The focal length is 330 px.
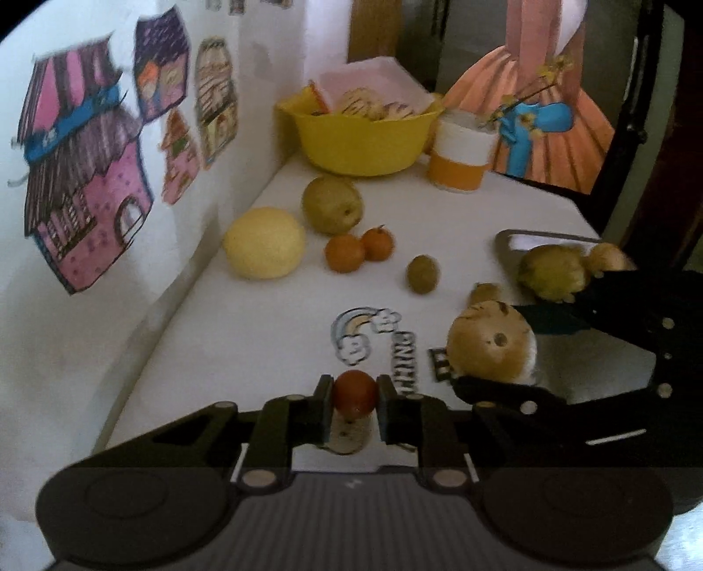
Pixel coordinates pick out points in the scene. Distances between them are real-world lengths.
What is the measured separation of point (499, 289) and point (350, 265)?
119 mm

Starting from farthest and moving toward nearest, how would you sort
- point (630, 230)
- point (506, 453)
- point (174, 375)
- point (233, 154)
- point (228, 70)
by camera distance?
1. point (630, 230)
2. point (233, 154)
3. point (228, 70)
4. point (174, 375)
5. point (506, 453)

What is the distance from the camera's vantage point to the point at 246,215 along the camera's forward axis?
223 millimetres

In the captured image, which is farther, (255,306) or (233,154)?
(233,154)

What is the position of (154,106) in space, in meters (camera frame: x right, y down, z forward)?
(-0.107, -0.105, 0.125)

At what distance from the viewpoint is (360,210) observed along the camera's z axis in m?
0.284

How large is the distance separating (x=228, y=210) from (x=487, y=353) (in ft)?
0.814

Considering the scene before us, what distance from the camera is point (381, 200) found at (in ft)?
1.199

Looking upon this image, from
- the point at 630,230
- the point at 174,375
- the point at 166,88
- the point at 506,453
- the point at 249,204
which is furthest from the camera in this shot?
the point at 630,230

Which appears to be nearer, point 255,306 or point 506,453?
point 506,453

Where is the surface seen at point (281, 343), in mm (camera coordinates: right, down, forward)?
(-47, 25, 207)

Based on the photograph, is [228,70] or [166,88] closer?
[166,88]

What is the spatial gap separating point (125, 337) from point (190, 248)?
84mm

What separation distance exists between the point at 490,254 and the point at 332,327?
0.619ft

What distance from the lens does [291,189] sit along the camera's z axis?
1.209 feet

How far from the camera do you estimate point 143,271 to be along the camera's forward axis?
0.156m

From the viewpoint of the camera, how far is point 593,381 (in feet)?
0.657

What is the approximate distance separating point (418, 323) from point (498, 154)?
72.0 cm

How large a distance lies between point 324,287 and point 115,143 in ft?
0.586

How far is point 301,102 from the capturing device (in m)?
0.385

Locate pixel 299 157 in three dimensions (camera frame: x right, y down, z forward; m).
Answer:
(-0.082, -0.219, 0.444)

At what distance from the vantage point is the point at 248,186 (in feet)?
1.050

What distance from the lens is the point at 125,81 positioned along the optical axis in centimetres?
9.7
